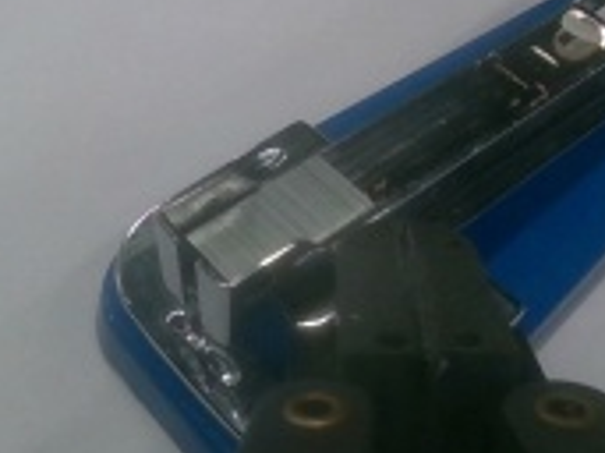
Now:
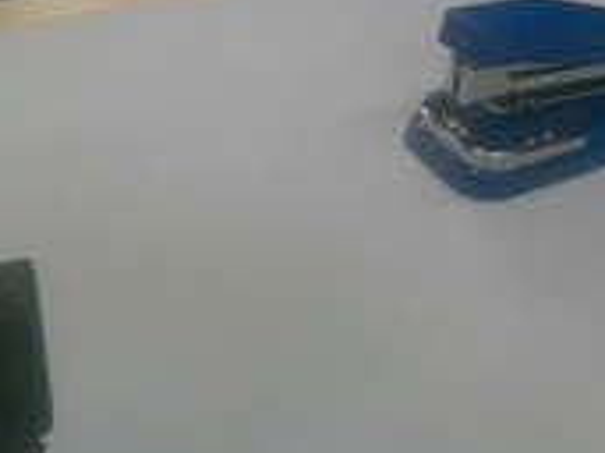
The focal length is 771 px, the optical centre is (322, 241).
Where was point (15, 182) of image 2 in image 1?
out of view
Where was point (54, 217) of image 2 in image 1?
out of view
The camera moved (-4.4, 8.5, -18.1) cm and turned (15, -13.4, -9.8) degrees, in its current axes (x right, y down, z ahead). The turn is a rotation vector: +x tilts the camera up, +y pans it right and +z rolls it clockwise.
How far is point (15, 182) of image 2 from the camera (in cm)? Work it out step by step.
In image 1: out of view, so can't triangulate
Depth by eye ≈ 28.8 cm
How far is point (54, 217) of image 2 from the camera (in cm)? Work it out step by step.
In image 1: out of view, so can't triangulate
Depth by eye ≈ 27.0 cm
